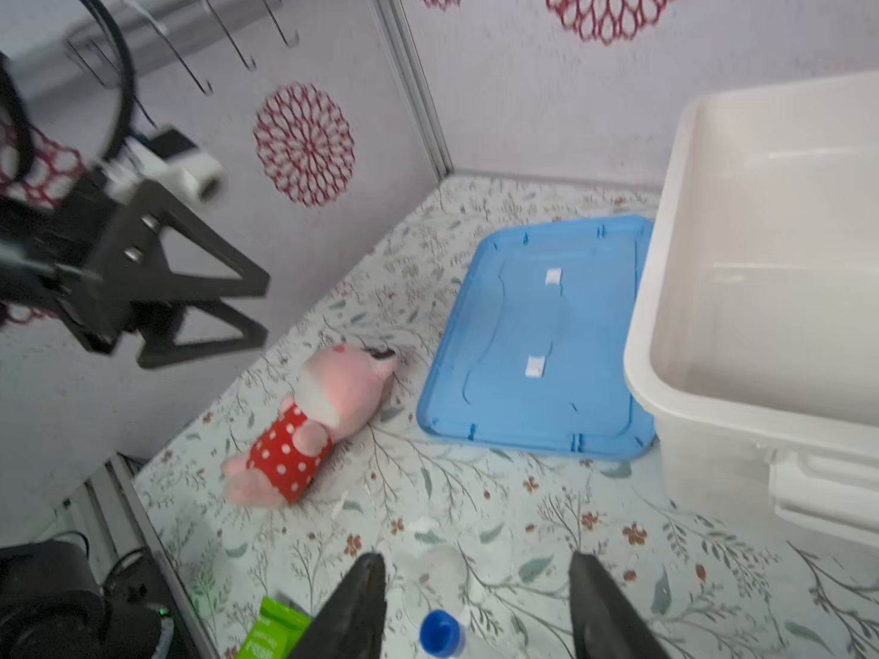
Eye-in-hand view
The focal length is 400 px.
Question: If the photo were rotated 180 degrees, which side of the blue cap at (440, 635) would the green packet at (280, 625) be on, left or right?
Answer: right

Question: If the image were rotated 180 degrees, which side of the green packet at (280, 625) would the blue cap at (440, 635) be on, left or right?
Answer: left

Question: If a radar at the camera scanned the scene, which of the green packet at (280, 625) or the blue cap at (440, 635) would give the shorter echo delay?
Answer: the blue cap

